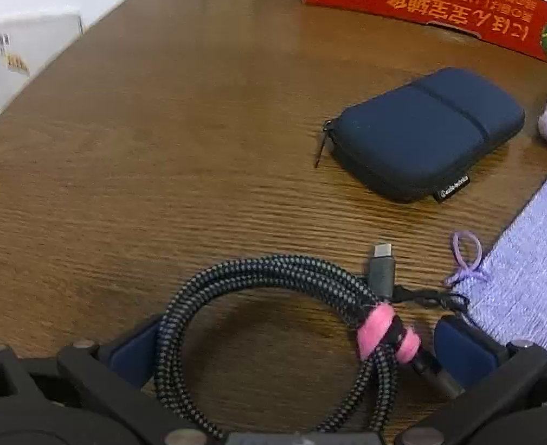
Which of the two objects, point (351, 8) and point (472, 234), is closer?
point (472, 234)

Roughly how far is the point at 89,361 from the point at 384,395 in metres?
0.094

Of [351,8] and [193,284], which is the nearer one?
[193,284]

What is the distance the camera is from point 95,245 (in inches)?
7.08

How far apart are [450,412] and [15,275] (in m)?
0.189

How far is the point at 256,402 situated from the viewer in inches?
5.41

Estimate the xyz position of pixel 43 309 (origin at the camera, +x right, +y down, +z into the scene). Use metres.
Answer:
(-0.104, 0.038, 0.157)

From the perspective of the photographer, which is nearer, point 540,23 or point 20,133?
point 20,133

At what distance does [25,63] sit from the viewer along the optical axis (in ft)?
2.887

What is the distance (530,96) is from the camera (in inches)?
11.27

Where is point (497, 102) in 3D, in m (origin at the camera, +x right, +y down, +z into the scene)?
(0.143, -0.078, 0.224)

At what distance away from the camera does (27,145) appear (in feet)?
0.746

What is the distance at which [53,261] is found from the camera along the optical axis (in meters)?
0.173

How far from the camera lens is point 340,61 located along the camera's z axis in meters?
0.294

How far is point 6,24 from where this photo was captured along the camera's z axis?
79.1 cm

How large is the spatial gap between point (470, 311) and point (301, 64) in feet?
0.712

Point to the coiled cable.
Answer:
(275, 311)

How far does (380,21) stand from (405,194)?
25.2 cm
